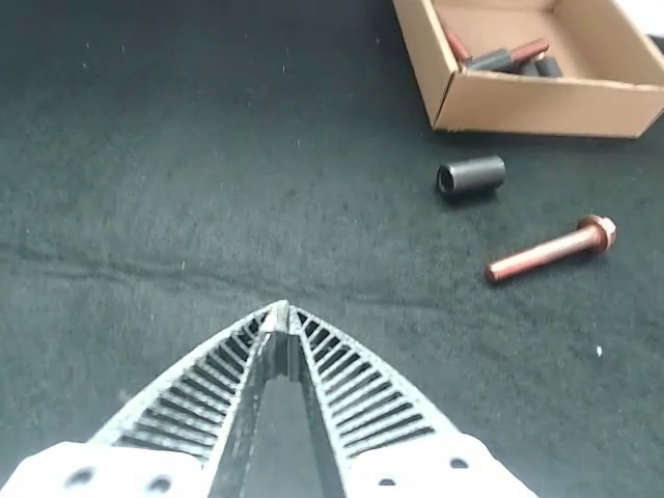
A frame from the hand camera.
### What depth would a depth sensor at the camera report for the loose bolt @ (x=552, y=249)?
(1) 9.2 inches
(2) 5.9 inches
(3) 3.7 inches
(1)

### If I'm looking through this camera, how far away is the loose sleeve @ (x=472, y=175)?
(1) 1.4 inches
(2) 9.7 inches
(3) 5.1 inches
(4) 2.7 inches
(2)

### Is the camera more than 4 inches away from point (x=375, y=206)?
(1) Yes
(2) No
(1)

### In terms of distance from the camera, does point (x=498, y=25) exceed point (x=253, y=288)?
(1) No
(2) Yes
(2)

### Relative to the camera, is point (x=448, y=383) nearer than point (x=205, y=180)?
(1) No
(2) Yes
(2)

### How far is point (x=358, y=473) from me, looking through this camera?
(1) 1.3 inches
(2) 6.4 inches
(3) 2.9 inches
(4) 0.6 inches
(3)

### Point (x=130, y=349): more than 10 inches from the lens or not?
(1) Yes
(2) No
(2)

